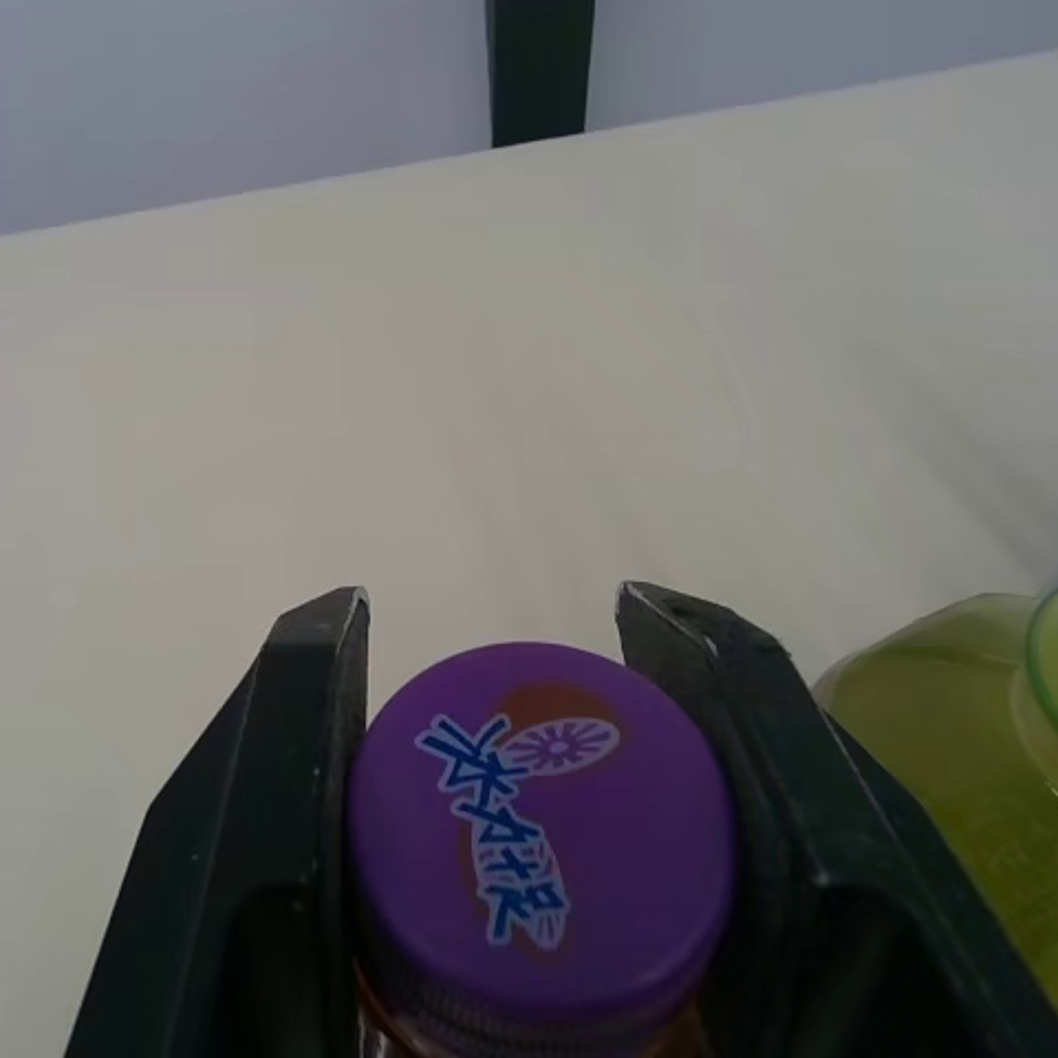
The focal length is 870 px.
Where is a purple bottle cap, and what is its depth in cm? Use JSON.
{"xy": [543, 838], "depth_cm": 6.4}
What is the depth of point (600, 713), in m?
0.072
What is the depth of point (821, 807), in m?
0.060
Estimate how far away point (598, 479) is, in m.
0.301
